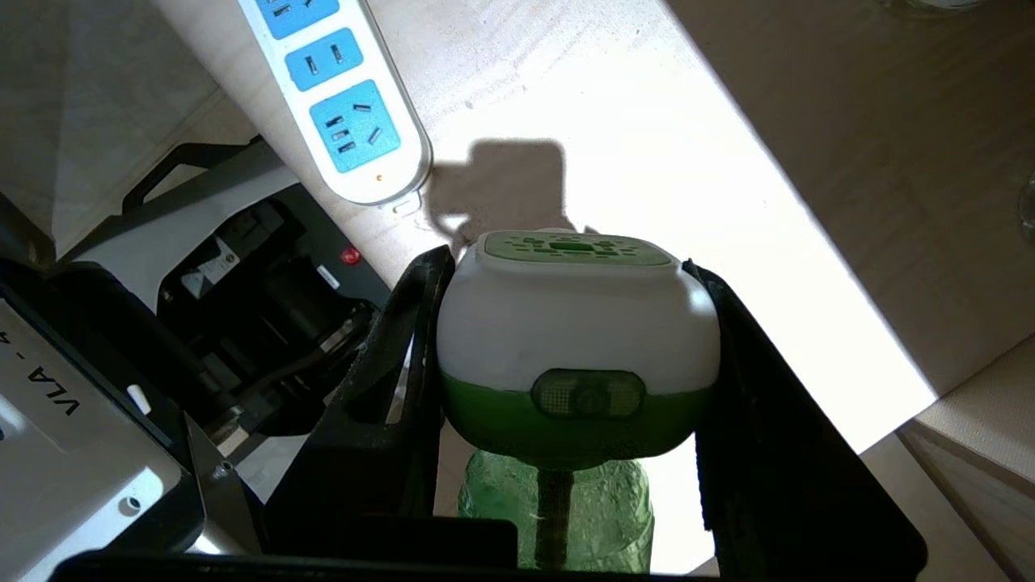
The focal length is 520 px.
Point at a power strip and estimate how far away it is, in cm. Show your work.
Location: (318, 35)
Edges: (291, 111), (392, 63)
Size in pixels = sqrt((392 - 291)**2 + (111 - 63)**2) = 112 px
True size ~ 6.3 cm
Distance from the camera = focal length * true size / size in pixels = 520 * 6.3 / 112 = 29.2 cm
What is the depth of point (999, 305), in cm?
30.1
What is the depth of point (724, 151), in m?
0.29
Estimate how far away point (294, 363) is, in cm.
82.1
